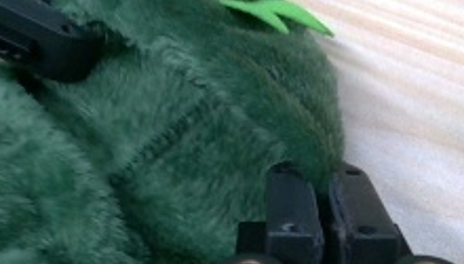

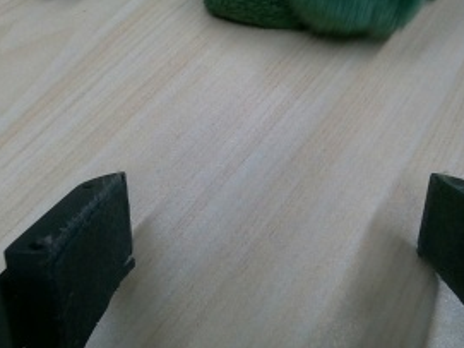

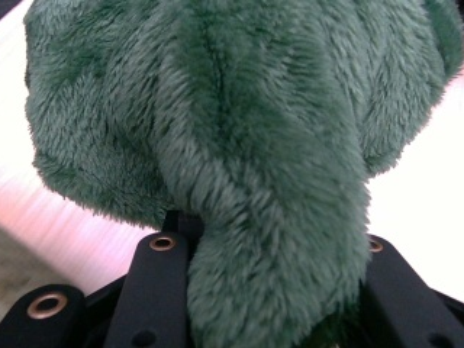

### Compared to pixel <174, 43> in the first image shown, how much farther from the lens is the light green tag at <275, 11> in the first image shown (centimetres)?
2.7

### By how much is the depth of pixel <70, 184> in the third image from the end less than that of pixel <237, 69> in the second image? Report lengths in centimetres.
3.0

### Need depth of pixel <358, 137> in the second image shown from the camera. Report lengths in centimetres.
12.0

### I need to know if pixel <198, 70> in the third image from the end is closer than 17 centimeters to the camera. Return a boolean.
True

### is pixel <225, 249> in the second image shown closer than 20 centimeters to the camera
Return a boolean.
True

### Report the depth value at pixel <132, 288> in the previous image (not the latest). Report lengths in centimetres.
10.0

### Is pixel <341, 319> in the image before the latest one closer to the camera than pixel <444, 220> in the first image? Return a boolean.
True

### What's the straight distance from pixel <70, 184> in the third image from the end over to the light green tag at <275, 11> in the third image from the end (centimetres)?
7.5

